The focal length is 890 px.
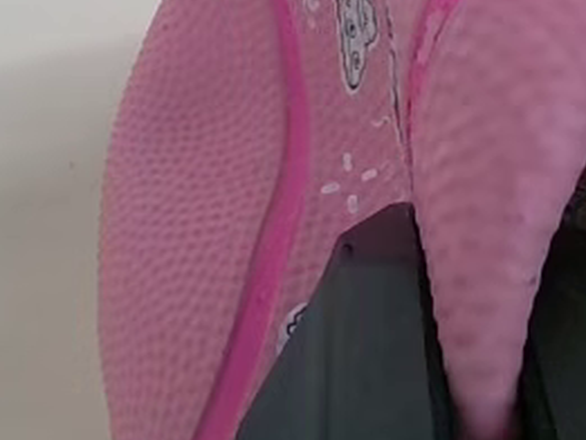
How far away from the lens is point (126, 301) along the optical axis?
0.501 ft

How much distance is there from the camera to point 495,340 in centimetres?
6.5

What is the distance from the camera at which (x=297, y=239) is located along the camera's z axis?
12.8cm

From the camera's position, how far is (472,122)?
6.8 centimetres

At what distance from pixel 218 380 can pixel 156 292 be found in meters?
0.023

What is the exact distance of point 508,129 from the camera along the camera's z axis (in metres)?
0.067

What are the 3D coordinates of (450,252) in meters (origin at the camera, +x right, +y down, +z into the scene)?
(0.012, 0.002, 0.068)

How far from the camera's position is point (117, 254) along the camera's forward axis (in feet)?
0.518

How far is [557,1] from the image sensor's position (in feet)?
0.228

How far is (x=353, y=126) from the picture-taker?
124 millimetres

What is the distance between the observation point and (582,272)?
0.074 meters

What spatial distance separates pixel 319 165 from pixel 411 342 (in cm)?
6.6

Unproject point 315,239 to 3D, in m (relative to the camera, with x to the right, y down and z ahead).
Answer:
(0.004, 0.002, 0.125)

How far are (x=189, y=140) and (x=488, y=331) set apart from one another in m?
0.096

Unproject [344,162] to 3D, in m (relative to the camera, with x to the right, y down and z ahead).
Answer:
(0.008, -0.008, 0.124)

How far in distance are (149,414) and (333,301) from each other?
7.7 centimetres

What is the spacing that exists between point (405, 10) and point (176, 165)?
0.078m
